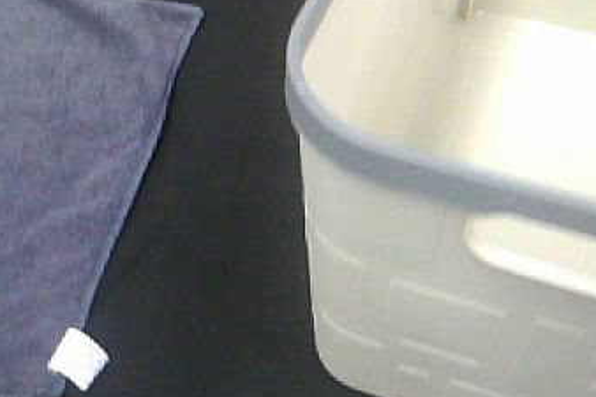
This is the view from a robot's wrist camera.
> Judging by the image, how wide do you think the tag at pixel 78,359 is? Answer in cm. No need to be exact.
roughly 3 cm
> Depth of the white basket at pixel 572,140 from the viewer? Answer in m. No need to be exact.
It's about 0.55 m away.
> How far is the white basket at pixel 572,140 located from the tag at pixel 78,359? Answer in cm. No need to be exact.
Looks like 33 cm.
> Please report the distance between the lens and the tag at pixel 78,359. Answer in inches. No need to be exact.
Approximately 18 in.
